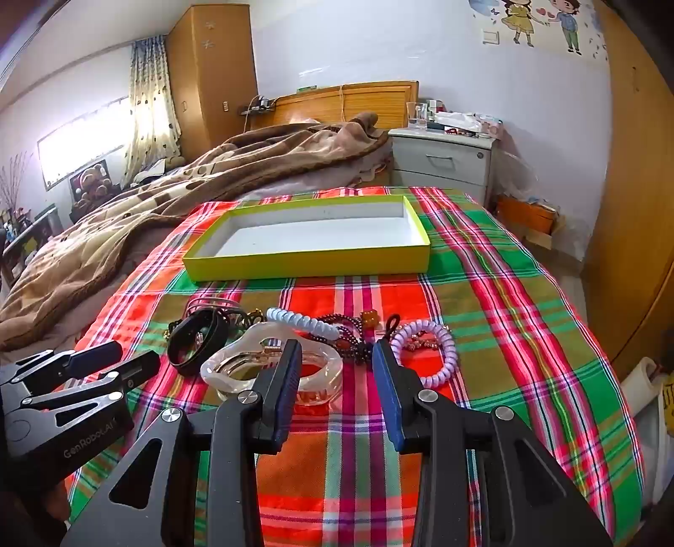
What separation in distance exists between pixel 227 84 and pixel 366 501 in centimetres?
241.3

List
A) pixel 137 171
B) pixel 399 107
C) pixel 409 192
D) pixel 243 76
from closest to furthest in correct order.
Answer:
pixel 409 192, pixel 399 107, pixel 243 76, pixel 137 171

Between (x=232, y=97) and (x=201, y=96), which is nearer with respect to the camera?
(x=201, y=96)

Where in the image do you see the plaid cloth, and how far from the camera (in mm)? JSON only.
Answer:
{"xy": [485, 269], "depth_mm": 252}

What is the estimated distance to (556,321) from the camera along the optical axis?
0.594 ft

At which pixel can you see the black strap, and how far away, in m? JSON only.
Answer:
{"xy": [185, 341], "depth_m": 0.200}

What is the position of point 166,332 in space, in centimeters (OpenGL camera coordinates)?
(-16.8, -4.9, -21.5)

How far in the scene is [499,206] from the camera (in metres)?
0.927

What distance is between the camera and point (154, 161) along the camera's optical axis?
74.15 inches

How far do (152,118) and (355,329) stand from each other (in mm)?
2804

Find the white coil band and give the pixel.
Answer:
[303, 322]

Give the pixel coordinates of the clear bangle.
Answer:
[236,366]

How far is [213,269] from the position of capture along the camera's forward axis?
26.7 cm

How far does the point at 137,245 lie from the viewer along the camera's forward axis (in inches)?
18.57

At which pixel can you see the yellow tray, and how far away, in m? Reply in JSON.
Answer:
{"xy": [312, 263], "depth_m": 0.257}

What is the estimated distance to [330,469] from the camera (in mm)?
119

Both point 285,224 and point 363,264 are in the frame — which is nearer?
point 363,264

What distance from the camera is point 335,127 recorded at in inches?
42.50

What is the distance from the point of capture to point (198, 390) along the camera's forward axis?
16.6cm

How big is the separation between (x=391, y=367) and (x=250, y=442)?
0.057 metres

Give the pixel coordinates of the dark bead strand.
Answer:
[350, 341]

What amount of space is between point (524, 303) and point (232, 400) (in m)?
0.259

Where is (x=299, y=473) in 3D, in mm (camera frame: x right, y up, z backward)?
(-20, -109, -117)
